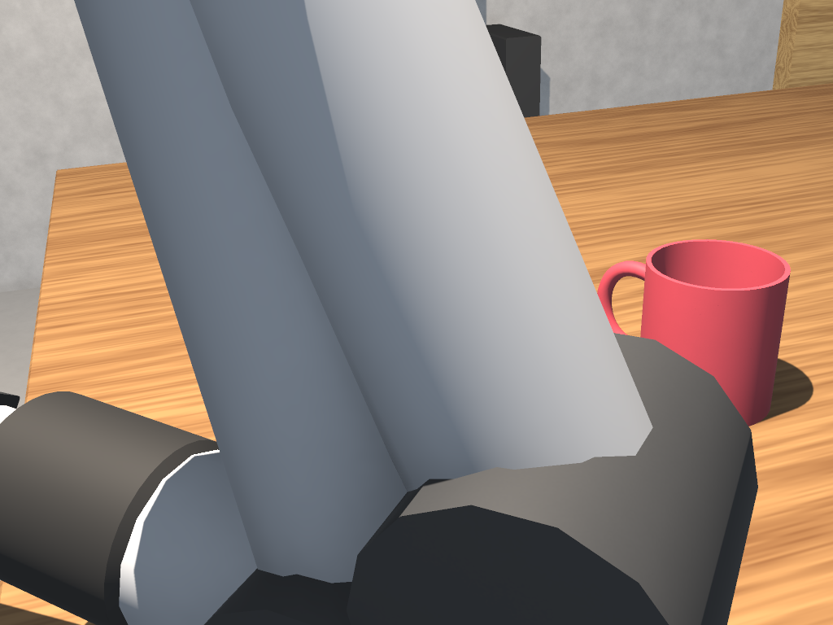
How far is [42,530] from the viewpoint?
0.854 feet

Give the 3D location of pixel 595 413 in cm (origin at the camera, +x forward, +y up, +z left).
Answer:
(18.7, -2.1, -3.7)

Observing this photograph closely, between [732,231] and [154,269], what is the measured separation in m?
0.54

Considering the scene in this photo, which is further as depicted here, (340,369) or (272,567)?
(272,567)

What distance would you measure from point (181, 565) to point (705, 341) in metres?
0.36

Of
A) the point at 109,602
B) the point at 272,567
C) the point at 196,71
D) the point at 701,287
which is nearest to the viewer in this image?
the point at 196,71

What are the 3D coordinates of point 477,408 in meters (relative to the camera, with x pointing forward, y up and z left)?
(0.180, -0.019, -0.012)

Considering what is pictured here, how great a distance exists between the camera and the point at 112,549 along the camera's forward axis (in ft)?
0.82

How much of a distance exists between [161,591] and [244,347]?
9.1 cm

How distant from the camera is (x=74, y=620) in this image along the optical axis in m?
0.42

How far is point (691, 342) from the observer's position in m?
0.53

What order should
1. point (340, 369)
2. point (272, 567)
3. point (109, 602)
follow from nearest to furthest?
1. point (340, 369)
2. point (272, 567)
3. point (109, 602)

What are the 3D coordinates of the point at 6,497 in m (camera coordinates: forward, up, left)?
(0.267, -0.054, 0.120)

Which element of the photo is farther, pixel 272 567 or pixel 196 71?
pixel 272 567

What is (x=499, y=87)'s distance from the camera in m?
0.18

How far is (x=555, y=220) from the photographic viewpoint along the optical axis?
0.19m

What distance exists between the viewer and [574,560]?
16.7 cm

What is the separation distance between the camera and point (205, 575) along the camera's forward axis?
0.24m

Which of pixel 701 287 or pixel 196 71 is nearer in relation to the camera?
pixel 196 71

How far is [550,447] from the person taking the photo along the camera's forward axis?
183mm

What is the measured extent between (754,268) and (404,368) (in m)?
0.45

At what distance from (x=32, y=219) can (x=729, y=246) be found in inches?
90.83

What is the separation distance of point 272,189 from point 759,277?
1.498 ft
